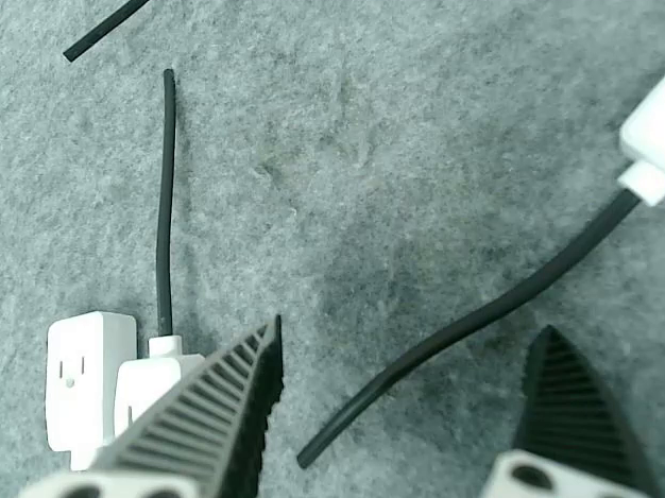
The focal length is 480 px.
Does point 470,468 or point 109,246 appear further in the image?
point 109,246

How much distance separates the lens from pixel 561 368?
0.100 metres

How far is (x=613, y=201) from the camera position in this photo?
121 millimetres

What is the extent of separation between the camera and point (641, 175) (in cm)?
11.5

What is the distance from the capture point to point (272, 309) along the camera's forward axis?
154 millimetres

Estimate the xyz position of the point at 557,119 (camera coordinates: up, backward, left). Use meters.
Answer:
(0.036, -0.134, -0.062)

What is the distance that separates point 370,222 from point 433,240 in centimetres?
2.0

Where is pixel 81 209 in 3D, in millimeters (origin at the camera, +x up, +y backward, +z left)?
(16, -192, 101)

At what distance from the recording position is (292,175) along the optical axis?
160mm

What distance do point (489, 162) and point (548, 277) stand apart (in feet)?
0.120

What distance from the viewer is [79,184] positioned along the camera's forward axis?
196 mm

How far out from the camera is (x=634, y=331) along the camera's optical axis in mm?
121

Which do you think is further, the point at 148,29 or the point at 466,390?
the point at 148,29

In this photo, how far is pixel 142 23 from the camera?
0.651 feet

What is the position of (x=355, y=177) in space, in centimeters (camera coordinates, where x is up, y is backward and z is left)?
(2.2, -15.2, -0.7)

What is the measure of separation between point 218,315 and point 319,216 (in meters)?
0.048

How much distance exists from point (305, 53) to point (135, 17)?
0.284ft

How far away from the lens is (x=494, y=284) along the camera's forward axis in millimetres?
133

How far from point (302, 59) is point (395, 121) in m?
0.043

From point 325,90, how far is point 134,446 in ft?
0.396

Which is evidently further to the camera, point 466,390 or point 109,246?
point 109,246
